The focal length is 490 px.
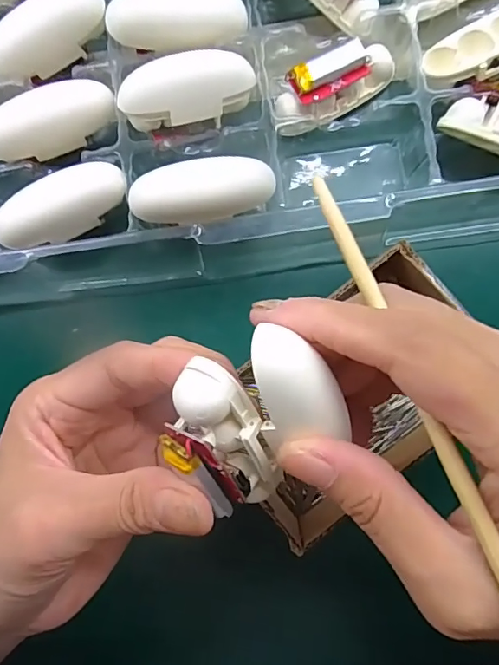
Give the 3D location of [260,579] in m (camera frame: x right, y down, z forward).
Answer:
(0.006, 0.165, 0.324)

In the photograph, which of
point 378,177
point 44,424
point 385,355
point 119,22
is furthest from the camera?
point 378,177

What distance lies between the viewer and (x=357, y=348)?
0.130 metres

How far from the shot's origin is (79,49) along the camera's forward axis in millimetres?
246

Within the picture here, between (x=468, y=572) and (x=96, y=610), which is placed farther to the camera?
(x=96, y=610)

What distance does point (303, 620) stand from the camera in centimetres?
31.9

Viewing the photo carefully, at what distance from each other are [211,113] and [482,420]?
0.614ft

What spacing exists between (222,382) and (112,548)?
107mm

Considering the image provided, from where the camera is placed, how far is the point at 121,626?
0.926 ft

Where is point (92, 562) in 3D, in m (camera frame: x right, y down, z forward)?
(-0.062, 0.091, 0.187)

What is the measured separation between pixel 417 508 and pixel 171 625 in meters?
0.231

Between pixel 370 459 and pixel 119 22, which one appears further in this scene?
pixel 119 22

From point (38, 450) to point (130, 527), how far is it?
0.154 feet

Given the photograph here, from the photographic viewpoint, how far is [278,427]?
5.50 inches

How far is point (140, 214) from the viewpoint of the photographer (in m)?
0.229

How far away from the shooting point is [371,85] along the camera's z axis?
250mm

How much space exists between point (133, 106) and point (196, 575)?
10.97 inches

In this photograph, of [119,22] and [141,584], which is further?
[141,584]

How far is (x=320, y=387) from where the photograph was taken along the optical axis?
0.137m

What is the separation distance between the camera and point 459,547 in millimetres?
131

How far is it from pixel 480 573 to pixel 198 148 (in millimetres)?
211

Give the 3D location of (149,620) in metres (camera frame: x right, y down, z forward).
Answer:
(-0.062, 0.175, 0.292)

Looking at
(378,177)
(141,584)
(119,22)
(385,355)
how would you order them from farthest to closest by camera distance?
(141,584) > (378,177) > (119,22) > (385,355)
